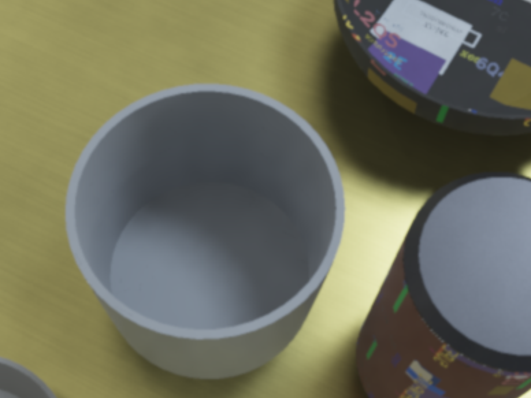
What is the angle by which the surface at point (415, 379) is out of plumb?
0°

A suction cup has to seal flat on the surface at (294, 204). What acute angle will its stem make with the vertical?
87°

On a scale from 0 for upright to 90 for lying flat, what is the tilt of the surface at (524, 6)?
90°

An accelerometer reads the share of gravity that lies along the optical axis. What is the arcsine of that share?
65°

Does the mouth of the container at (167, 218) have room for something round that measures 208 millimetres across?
No

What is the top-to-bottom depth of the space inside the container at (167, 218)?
74 millimetres

